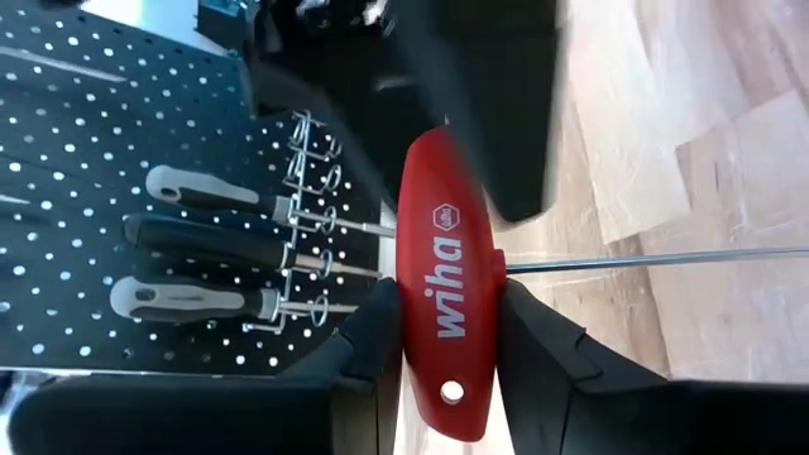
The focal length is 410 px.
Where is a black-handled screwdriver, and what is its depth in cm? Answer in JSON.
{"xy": [178, 238], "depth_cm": 28.3}
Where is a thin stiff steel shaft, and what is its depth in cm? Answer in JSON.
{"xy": [779, 254], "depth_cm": 14.3}
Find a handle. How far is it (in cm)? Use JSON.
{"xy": [161, 298], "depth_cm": 27.0}
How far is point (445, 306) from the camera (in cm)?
8.8
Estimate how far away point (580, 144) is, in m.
0.23
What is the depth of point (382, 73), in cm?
12.3
